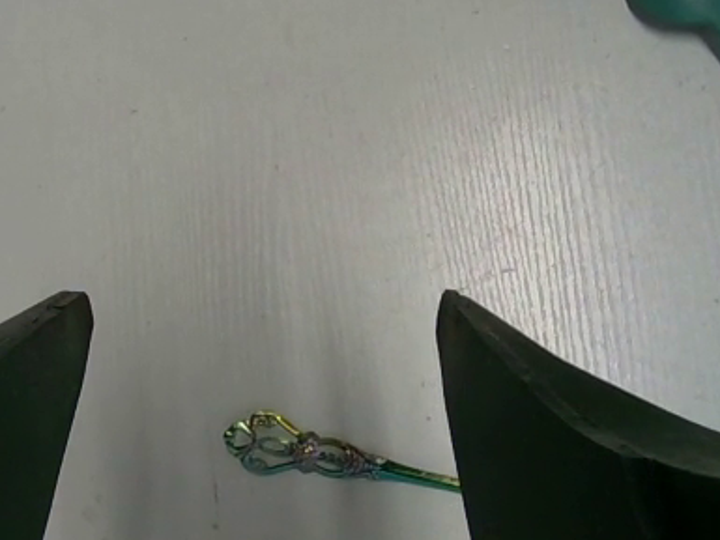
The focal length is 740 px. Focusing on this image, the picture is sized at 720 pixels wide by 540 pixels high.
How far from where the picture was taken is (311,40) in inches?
12.74

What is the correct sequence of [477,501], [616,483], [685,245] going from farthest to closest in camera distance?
[685,245] → [477,501] → [616,483]

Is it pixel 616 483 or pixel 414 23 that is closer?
pixel 616 483

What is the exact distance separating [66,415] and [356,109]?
0.216 meters

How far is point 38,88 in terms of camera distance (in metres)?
0.329

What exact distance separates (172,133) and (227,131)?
25 millimetres

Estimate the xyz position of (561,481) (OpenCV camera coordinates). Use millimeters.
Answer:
(23, 24, 87)

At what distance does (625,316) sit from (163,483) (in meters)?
0.201

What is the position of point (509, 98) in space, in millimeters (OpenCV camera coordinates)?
(63, -74, 316)

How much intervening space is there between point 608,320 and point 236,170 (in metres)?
0.167

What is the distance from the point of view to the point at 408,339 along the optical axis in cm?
30.8

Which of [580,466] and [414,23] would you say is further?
[414,23]

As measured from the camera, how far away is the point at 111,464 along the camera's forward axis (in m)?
0.309

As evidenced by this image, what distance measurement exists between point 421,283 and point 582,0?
0.462 feet

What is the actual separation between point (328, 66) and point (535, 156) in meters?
0.098

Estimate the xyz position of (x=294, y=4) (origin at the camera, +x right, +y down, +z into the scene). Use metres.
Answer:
(-0.030, -0.121, 0.326)

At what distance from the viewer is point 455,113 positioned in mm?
316

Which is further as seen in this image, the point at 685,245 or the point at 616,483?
the point at 685,245

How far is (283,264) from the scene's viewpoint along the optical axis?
314mm

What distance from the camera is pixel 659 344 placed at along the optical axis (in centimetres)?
30.2

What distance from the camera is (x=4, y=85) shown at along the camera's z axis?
33.0cm

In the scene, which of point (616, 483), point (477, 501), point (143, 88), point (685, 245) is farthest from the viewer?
point (143, 88)

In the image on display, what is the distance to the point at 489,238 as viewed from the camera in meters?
0.310
